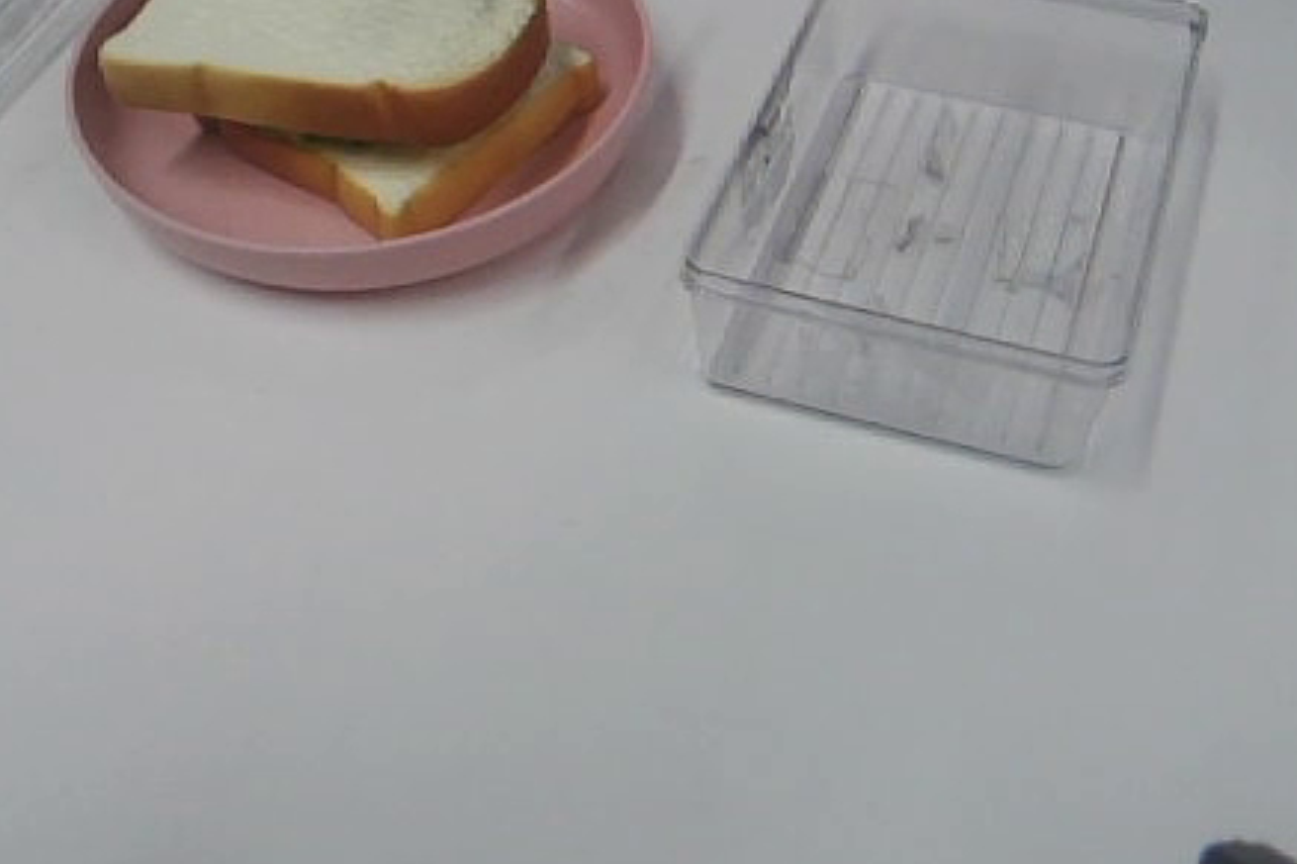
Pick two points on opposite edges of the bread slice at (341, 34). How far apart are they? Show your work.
Actual span: about 14.2 cm
Opposite edges: (117, 34), (547, 34)
Span in the image = 547 - 117 = 430 px
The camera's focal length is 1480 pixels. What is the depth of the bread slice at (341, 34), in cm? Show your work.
Distance = focal length * actual span / span in the image = 1480 * 14.2 / 430 = 48.9 cm
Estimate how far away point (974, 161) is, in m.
0.539
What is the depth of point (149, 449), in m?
0.459
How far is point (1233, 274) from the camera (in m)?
0.504
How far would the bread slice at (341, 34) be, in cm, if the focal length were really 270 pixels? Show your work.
Distance = focal length * actual span / span in the image = 270 * 14.2 / 430 = 8.9 cm
